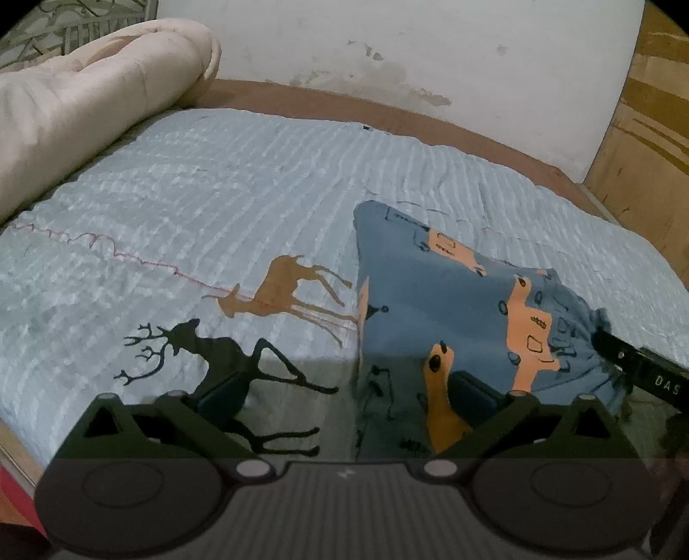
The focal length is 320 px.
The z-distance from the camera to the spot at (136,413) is 3.0 inches.
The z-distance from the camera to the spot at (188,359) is 5.8 inches.
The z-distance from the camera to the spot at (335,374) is 6.3 inches.
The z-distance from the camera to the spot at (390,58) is 40.4 inches.
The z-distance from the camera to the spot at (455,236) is 12.3 inches.
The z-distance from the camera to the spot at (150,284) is 7.1 inches.
